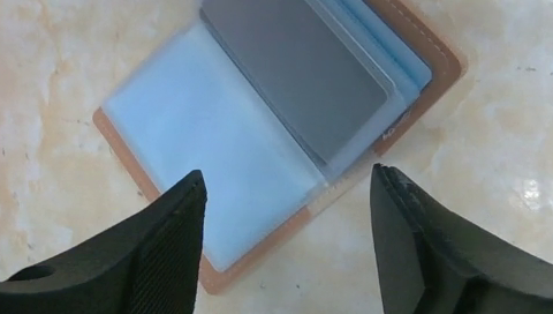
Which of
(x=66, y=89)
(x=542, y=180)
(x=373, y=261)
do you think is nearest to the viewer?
(x=542, y=180)

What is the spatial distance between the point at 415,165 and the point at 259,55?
0.248 feet

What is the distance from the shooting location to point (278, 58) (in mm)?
191

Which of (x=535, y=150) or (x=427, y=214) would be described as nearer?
(x=427, y=214)

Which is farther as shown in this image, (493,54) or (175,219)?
(493,54)

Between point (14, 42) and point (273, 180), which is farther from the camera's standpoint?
point (14, 42)

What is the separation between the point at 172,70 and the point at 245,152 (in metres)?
0.050

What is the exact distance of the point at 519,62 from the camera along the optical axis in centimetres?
18.0

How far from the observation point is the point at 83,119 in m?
0.251

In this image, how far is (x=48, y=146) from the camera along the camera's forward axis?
0.852 ft

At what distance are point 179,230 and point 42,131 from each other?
182 mm

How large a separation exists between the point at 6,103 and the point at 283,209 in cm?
16.6

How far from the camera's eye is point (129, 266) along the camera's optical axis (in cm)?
8.2

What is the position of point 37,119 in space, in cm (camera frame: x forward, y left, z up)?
(26.2, 12.4, 2.0)

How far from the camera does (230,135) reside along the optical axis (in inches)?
8.64

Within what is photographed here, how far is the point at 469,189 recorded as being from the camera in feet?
0.619

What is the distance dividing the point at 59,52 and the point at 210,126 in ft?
0.319

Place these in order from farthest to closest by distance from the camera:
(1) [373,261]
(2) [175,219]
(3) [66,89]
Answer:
1. (3) [66,89]
2. (1) [373,261]
3. (2) [175,219]

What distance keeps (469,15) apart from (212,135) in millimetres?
118

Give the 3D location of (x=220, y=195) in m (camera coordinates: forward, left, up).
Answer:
(0.222, 0.024, -0.017)

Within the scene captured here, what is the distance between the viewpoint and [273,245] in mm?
218

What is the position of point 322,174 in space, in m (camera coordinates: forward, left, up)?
(0.207, -0.019, -0.007)

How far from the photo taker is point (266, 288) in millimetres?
220
